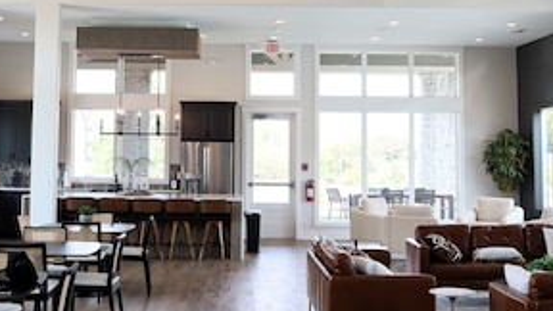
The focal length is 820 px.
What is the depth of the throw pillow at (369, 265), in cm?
650.8
